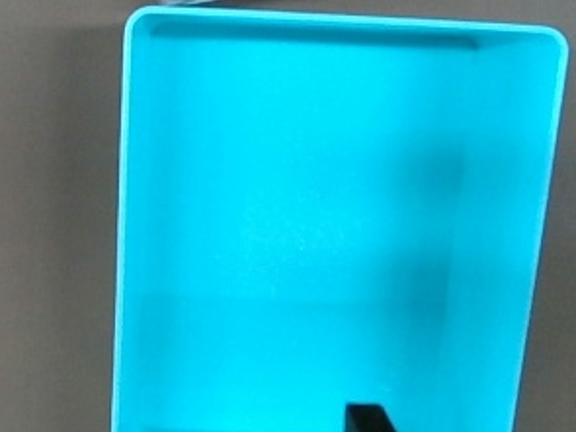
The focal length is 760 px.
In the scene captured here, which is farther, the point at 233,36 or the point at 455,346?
the point at 455,346

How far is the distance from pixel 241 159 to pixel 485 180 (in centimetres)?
15.7

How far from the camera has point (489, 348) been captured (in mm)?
492

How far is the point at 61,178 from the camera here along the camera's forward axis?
491 mm

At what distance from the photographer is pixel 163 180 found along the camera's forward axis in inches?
19.89

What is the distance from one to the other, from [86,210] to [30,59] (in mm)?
107

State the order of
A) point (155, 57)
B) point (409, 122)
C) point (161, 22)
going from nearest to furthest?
point (161, 22)
point (155, 57)
point (409, 122)

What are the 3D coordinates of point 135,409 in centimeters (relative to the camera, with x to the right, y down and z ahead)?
(-10.3, 13.0, 51.2)

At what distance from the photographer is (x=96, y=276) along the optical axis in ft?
1.679

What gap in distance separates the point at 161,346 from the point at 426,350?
18.7cm

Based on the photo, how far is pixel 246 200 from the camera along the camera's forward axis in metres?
0.517

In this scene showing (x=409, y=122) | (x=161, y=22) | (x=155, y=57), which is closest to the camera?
(x=161, y=22)

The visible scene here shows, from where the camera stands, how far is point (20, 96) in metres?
0.473

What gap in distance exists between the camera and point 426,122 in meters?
0.520

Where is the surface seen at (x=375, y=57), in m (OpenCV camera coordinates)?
(0.057, -0.105, 0.504)

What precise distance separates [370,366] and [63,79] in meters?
0.292

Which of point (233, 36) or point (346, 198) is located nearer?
point (233, 36)

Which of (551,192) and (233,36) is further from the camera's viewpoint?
(551,192)

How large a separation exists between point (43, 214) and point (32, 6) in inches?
5.42

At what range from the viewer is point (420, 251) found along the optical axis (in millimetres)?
541

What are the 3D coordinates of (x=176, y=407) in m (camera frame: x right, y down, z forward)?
(-0.081, 0.136, 0.548)

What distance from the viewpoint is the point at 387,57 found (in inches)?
19.90

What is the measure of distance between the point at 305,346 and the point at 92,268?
159 mm
